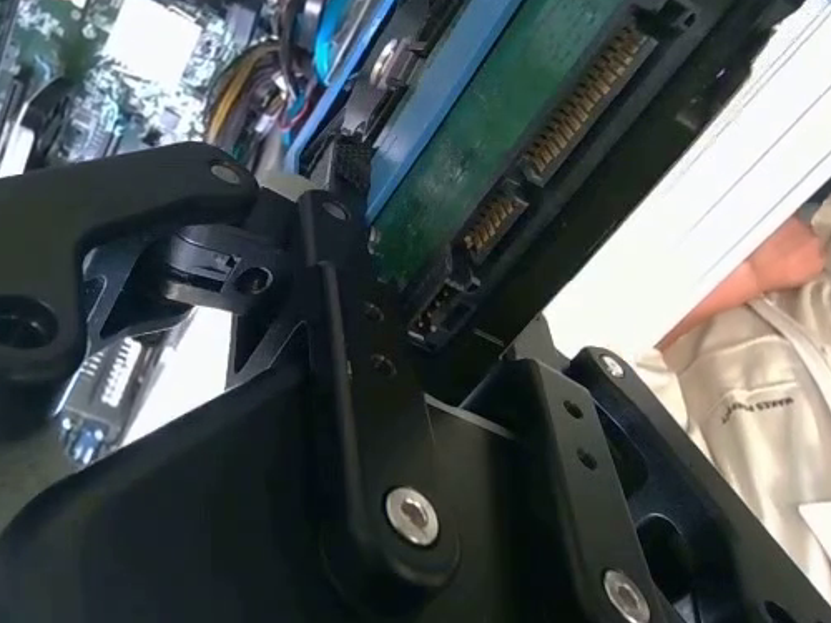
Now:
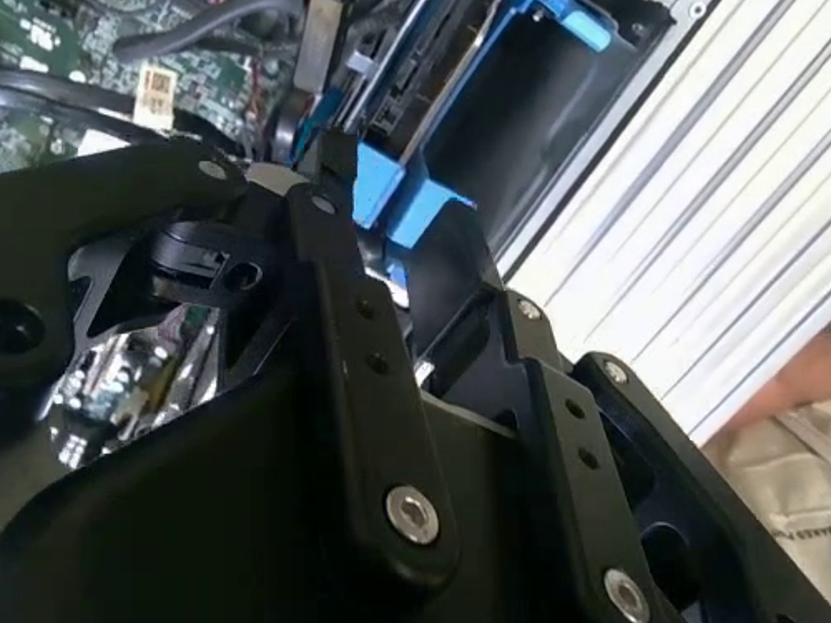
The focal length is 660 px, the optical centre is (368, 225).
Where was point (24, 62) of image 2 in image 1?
out of view
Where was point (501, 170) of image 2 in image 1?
hidden
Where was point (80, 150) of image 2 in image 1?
[113, 35]
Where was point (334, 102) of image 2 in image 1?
out of view
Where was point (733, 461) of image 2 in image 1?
[706, 347]
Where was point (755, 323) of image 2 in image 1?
[731, 206]
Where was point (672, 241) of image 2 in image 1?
hidden
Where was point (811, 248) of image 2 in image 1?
[787, 135]
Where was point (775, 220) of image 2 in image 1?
[755, 108]
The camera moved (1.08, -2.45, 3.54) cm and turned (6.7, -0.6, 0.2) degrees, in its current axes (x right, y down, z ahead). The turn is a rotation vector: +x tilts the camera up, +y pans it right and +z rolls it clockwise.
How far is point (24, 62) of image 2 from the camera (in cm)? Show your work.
Match in image 1: out of view, so can't triangulate
Depth ≈ 34.2 cm
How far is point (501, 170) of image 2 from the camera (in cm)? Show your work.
Match in image 1: hidden, so can't triangulate
Depth ≈ 27.4 cm
